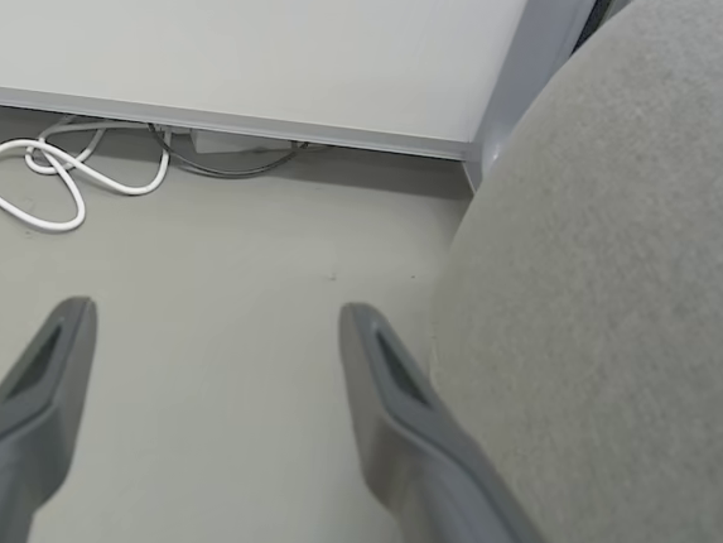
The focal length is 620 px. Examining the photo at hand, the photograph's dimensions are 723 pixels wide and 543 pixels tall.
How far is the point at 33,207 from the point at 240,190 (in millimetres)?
213

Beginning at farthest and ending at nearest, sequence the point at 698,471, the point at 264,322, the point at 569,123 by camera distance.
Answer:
the point at 264,322, the point at 569,123, the point at 698,471

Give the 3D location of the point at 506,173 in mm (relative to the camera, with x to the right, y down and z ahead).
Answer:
(68, -47, 324)

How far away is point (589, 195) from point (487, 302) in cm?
7.5

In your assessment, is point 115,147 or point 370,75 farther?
point 115,147

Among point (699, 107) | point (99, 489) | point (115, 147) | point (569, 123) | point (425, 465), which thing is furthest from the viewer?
point (115, 147)

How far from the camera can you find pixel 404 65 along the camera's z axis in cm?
58.4

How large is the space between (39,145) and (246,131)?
220 millimetres

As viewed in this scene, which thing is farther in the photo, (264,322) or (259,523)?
(264,322)

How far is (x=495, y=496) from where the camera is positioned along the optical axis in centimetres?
7.5

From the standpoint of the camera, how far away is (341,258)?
0.60 metres

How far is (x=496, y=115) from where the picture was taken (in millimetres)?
621

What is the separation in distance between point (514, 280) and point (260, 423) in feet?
0.81

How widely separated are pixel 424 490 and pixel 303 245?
1.762 feet

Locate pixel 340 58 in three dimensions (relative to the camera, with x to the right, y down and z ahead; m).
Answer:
(-0.022, -0.193, 0.574)

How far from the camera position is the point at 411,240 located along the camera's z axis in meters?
0.65

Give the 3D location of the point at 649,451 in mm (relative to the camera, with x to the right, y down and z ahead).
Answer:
(72, 46, 175)

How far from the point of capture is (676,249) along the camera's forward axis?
19.2cm

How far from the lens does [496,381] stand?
0.887 ft

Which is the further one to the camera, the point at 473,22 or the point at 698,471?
the point at 473,22

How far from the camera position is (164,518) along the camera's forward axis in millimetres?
381

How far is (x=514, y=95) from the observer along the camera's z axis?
1.997 ft

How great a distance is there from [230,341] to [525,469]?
31.5 centimetres
